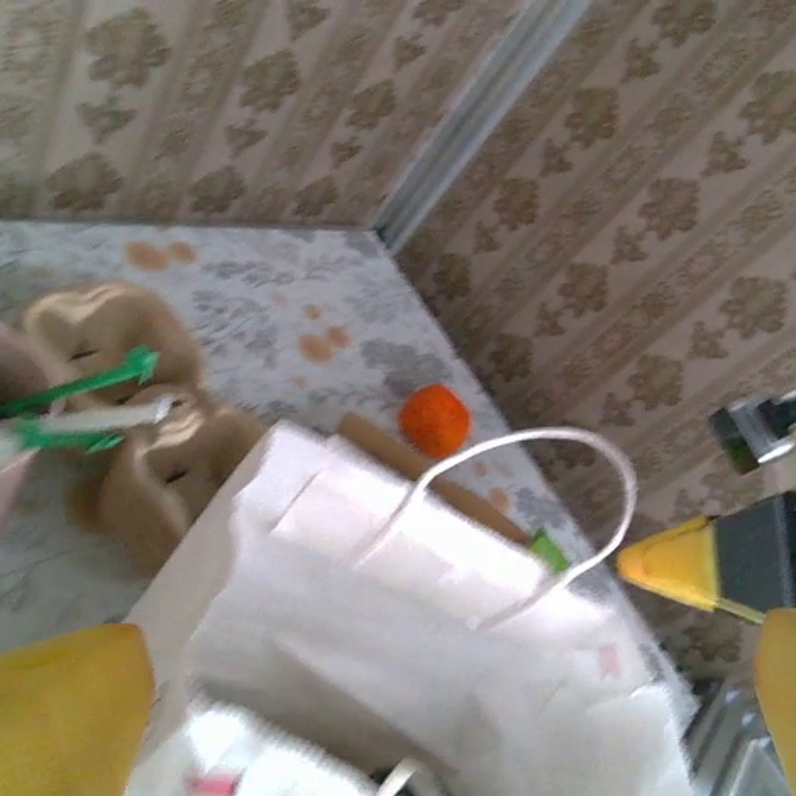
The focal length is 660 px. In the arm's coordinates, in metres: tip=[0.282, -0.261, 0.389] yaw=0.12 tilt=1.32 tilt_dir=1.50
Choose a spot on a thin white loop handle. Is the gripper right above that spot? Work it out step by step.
Thin white loop handle: pixel (495, 619)
Going straight down, the gripper lands: below the image
Error right in the image ≈ 0.129 m
Error up in the image ≈ 0.108 m
Image right, in the arm's axes = (cos(yaw), sin(yaw)) = (cos(0.12), sin(0.12)) = (0.993, 0.120)
Image up, in the arm's axes = (-sin(yaw), cos(yaw)) = (-0.120, 0.993)
Move = error right × image right + error up × image up = 0.129 × (0.993, 0.120) + 0.108 × (-0.120, 0.993) = (0.115, 0.123) m
Goal = tip + move = (0.282, -0.261) + (0.115, 0.123) = (0.397, -0.138) m
Length of the move = √(0.115² + 0.123²) = 0.168 m
Lined up (within 0.02 m)? 0.168 ≥ 0.02, so no
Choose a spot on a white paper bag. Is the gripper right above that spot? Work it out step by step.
White paper bag: pixel (537, 715)
Going straight down, the gripper lands: below the image
Error right in the image ≈ 0.181 m
Error up in the image ≈ 0.086 m
Image right, in the arm's axes = (cos(yaw), sin(yaw)) = (cos(0.12), sin(0.12)) = (0.993, 0.120)
Image up, in the arm's axes = (-sin(yaw), cos(yaw)) = (-0.120, 0.993)
Move = error right × image right + error up × image up = 0.181 × (0.993, 0.120) + 0.086 × (-0.120, 0.993) = (0.169, 0.107) m
Goal = tip + move = (0.282, -0.261) + (0.169, 0.107) = (0.451, -0.154) m
Length of the move = √(0.169² + 0.107²) = 0.200 m
Lined up (within 0.02 m)? 0.200 ≥ 0.02, so no
